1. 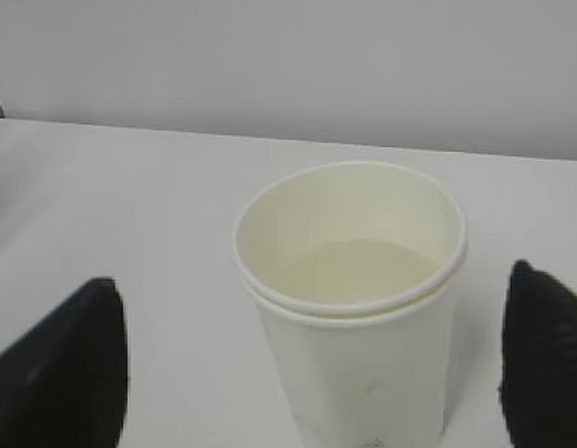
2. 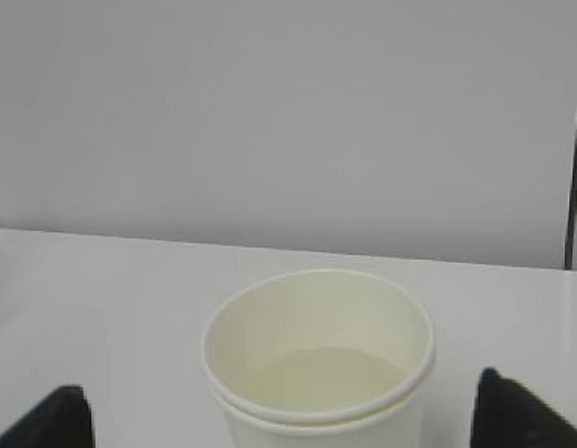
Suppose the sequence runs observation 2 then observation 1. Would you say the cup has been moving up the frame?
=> Yes
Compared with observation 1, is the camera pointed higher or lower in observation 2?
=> Higher
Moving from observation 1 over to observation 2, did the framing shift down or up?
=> Up
